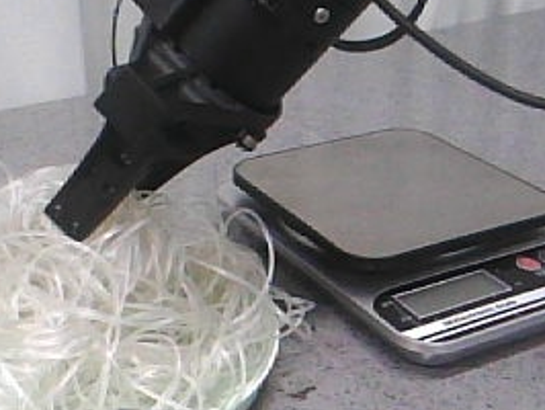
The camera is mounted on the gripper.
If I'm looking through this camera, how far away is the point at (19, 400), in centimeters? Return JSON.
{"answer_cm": 38}

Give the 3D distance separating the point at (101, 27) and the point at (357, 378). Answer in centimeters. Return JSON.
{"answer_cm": 49}

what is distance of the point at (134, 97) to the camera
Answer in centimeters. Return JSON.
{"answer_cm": 37}

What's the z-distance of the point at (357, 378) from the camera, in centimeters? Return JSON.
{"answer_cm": 44}

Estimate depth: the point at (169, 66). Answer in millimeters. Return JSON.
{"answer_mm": 366}

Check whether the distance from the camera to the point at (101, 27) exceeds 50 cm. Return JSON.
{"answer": true}

